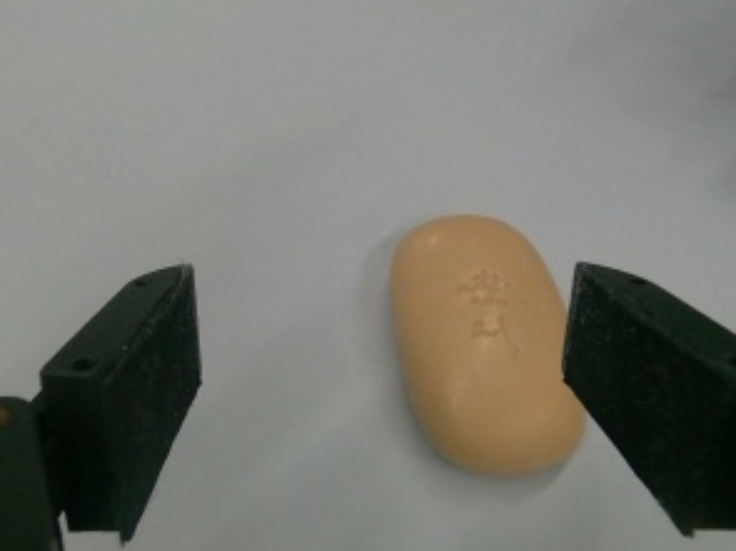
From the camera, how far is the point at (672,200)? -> 0.235m.
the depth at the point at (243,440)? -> Roughly 0.173m from the viewpoint.
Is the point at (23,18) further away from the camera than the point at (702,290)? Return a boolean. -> True
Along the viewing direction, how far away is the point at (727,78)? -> Roughly 0.279m from the viewpoint.
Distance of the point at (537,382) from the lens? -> The camera is 0.165m from the point at (537,382).
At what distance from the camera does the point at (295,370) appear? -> Around 0.186m.
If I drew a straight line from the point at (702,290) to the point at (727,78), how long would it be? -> 0.133m or so.
